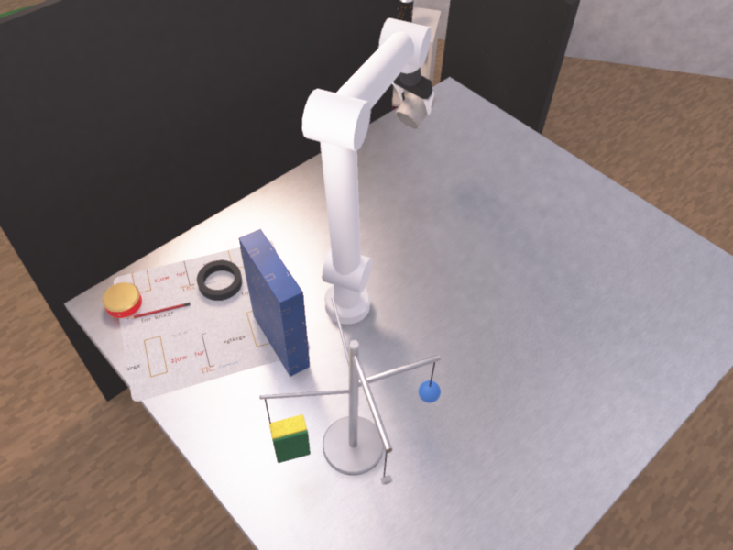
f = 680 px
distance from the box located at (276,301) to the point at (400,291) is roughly 0.44 metres
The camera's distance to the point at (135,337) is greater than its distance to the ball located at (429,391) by 0.27 metres.
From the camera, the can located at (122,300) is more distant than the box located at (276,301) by 0.28 metres.
